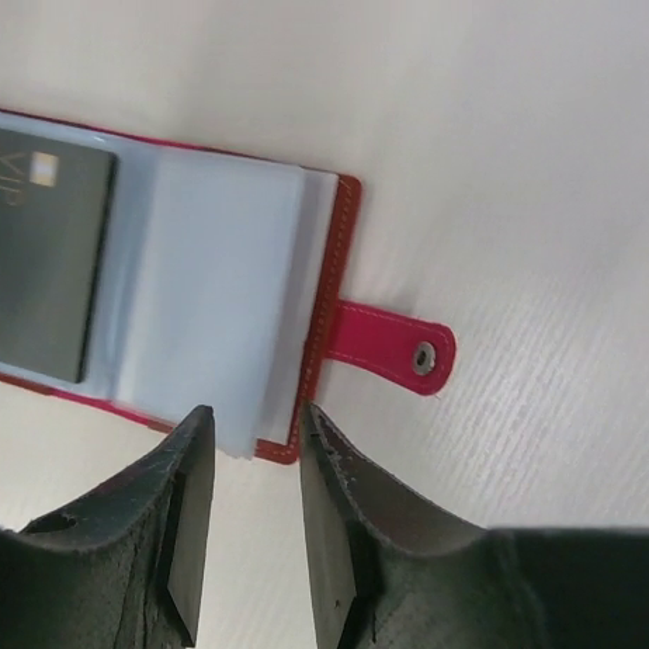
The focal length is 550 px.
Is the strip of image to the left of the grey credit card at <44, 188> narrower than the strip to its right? yes
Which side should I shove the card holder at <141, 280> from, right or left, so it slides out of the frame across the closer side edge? right
